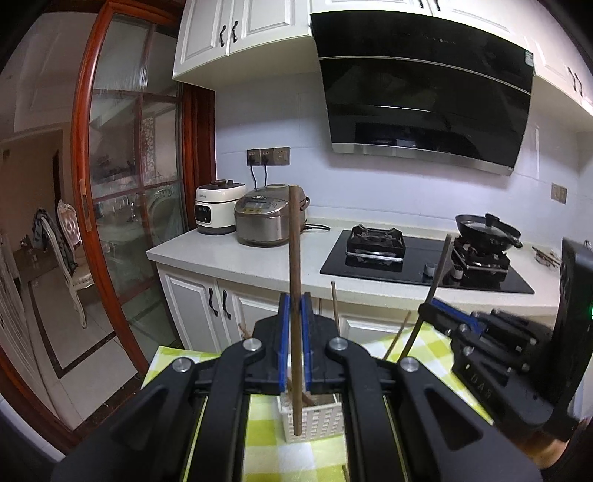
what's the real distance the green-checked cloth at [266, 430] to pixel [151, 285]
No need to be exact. 1087 mm
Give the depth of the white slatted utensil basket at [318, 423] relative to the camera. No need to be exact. Somewhere near 253 mm.
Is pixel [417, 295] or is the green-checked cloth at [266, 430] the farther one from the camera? Pixel [417, 295], I'd say.
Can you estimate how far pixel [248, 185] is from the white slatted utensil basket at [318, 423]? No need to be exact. That's roughly 1205 mm.
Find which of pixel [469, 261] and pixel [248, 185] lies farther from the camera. I'd go with pixel [248, 185].
